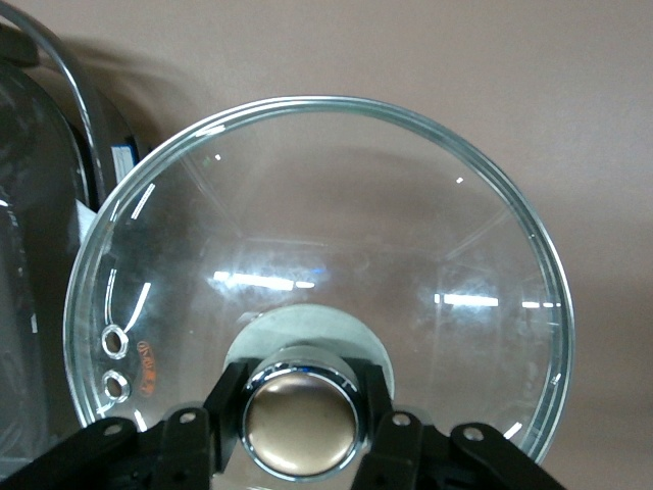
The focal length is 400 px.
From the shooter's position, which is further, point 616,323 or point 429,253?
point 616,323

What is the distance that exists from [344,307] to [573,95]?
0.32 meters

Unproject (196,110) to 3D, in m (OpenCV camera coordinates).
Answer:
(-0.136, -0.141, 0.400)

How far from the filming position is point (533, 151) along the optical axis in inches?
16.22

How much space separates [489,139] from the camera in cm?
40.8

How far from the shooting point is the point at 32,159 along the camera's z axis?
24.6 cm

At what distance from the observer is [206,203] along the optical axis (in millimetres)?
197

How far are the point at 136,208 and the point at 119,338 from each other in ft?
0.21

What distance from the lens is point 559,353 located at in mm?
185

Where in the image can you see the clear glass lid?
(327,245)

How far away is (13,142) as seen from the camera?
24.2cm

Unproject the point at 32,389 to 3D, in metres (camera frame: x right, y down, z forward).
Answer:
(-0.199, 0.094, 0.262)

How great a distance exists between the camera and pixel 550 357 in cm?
18.9

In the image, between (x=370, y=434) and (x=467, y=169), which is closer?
(x=370, y=434)

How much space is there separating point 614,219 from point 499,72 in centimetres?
20.7

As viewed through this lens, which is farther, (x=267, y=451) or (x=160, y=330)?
(x=160, y=330)

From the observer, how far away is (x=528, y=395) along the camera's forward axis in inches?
7.71

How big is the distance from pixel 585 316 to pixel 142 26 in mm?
570
